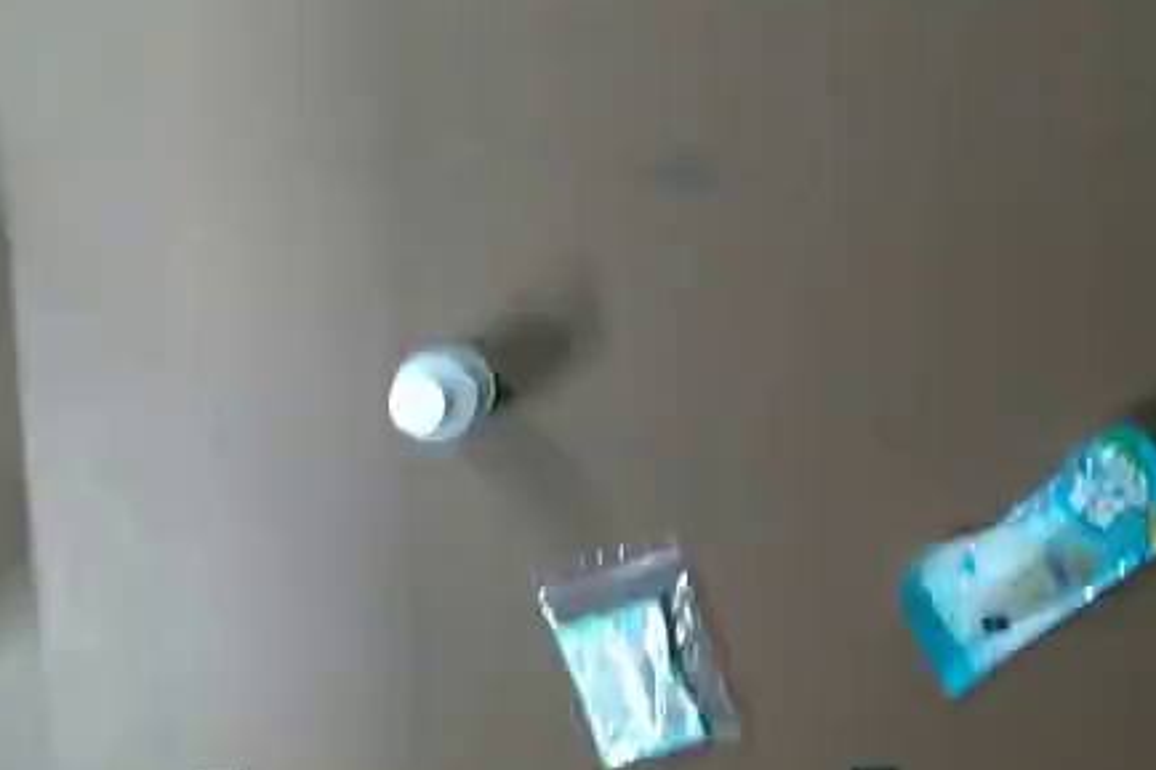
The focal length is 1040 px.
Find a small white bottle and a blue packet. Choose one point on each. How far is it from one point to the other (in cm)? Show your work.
Small white bottle: at (438, 392), depth ≈ 50.6 cm
Blue packet: at (1058, 558), depth ≈ 58.2 cm
Difference in the image plane ≈ 35.0 cm
Depth difference = 58.2 - 50.6 = 7.6 cm
Total distance = sqrt(difference in the image plane^2 + depth difference^2) = sqrt(35.0^2 + 7.6^2) = 35.8 cm
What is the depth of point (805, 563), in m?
0.600
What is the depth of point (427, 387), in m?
0.507
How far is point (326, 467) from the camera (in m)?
0.611
